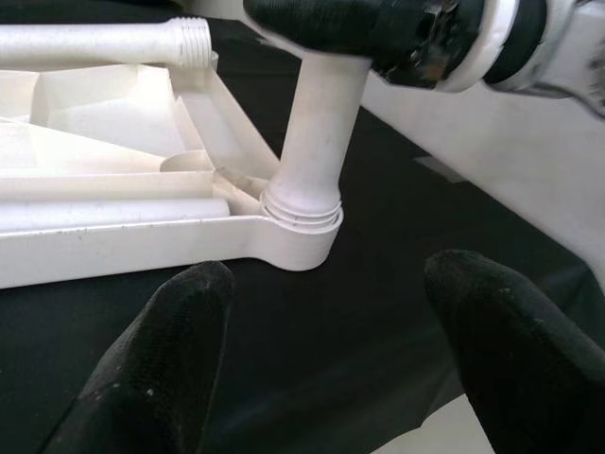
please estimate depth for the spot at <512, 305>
Close to 70 mm.
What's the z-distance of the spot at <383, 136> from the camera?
545 mm from the camera.
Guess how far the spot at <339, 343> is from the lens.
It's roughly 246 mm from the lens.
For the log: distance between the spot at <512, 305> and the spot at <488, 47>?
Approximately 165 mm.
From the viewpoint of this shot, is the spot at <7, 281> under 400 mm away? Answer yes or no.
Yes
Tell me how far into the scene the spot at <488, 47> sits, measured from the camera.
It's about 188 mm away.
